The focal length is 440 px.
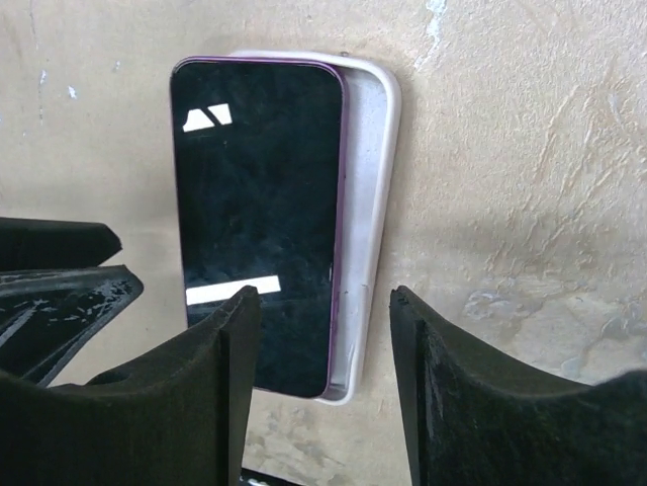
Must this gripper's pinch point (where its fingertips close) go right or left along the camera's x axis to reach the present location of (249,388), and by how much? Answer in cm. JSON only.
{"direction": "left", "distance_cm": 2.2}

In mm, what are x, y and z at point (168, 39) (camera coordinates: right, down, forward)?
(-68, -88, 192)

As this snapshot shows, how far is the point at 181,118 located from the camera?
0.590 ft

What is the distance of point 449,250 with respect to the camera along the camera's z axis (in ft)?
0.555

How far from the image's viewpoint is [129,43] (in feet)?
0.662

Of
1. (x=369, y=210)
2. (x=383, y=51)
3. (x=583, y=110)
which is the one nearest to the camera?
(x=583, y=110)

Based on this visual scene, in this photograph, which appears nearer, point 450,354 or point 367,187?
point 450,354

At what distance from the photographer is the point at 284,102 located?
163 mm

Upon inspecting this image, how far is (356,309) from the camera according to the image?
195 mm

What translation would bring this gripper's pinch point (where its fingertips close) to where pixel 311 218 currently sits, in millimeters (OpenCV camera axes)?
(-5, -27, 25)

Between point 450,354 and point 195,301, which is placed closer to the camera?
point 450,354

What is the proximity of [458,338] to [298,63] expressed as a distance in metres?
0.111

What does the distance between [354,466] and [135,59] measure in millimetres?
229

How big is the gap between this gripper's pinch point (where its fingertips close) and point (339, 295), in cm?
4.1

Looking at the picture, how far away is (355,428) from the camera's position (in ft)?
0.723

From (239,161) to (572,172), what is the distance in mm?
121

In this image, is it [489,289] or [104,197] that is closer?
[489,289]

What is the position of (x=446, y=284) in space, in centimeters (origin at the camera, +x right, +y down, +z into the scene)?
(4.9, 1.6, 17.4)

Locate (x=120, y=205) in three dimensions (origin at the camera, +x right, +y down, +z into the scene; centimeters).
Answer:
(-11.0, -2.1, 24.0)

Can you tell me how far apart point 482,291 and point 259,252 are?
9.2 centimetres

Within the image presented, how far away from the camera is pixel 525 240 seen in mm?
156

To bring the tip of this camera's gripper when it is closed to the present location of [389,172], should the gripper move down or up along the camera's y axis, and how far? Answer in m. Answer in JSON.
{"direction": "up", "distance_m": 0.045}

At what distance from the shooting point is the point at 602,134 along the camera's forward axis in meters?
0.136

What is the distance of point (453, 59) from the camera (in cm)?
14.7

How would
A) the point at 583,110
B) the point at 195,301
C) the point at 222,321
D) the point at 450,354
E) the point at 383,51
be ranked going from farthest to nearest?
the point at 195,301 → the point at 383,51 → the point at 583,110 → the point at 222,321 → the point at 450,354

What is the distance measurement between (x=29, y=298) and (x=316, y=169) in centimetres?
11.0

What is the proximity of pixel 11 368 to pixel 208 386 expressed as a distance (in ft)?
0.385
